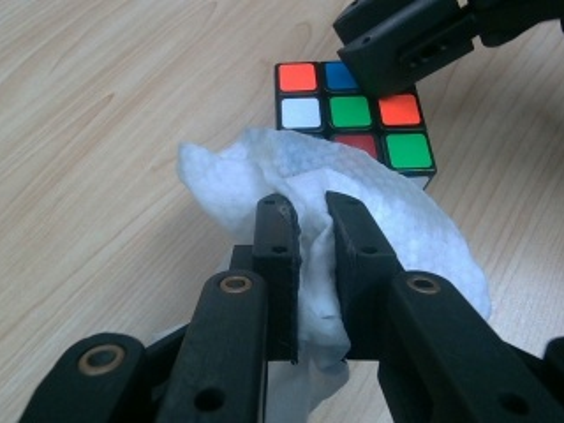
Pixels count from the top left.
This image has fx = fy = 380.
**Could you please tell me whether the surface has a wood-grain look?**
Yes, it does.

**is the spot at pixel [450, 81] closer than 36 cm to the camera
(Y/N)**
Y

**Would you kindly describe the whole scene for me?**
A black gripper in the foreground is pinching a soft, white, crumpled sheet that looks like tissue or cloth. Behind it, a puzzle cube with colorful squares rests on a light wood-grain surface. Another black mechanical part reaches in from the top right, partly covering the cube.

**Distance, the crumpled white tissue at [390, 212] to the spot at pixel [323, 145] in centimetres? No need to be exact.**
Somewhere around 3 cm.

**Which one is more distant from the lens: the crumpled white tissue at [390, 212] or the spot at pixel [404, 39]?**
The spot at pixel [404, 39] is the more distant one.

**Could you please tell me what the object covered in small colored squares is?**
A Rubik's cube

